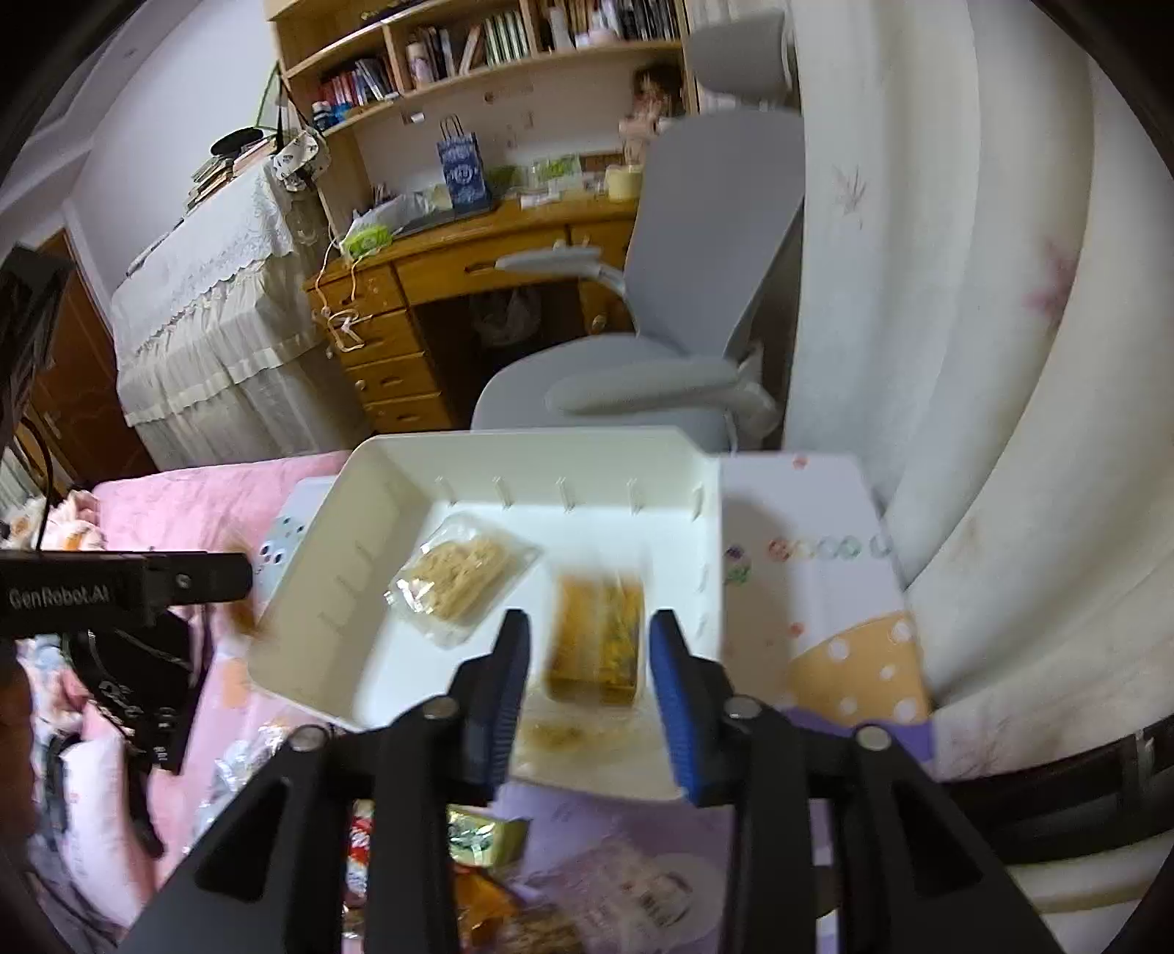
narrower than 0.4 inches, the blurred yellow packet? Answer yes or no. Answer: No
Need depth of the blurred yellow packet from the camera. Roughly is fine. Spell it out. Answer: Four inches
